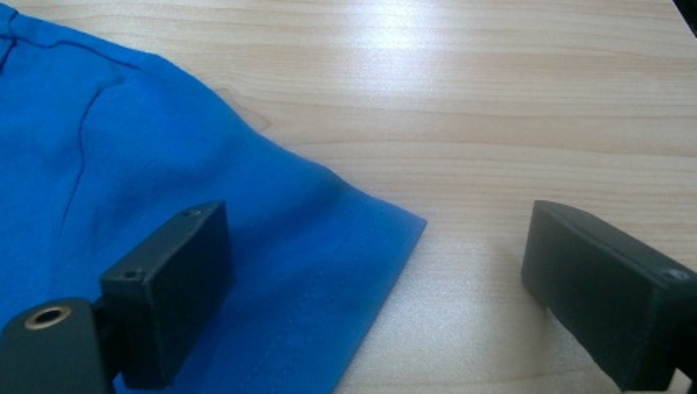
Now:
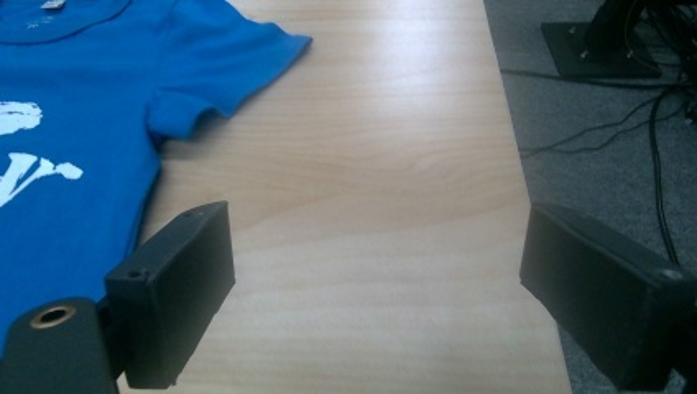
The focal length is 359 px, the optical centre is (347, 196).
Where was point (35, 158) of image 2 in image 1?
out of view
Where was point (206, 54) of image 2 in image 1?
hidden
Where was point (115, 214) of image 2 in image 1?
out of view
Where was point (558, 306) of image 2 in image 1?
on the gripper
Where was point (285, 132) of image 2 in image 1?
out of view
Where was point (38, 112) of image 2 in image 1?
out of view
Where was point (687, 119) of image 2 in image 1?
out of view
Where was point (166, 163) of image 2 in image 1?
out of view
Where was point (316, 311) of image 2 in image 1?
out of view
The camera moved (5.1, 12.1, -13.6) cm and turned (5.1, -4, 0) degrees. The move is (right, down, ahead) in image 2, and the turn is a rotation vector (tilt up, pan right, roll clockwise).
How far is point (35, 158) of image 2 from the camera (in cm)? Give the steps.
In image 1: out of view, so can't triangulate
Depth ≈ 20.0 cm
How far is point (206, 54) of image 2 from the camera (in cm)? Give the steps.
In image 1: hidden, so can't triangulate
Depth ≈ 24.0 cm
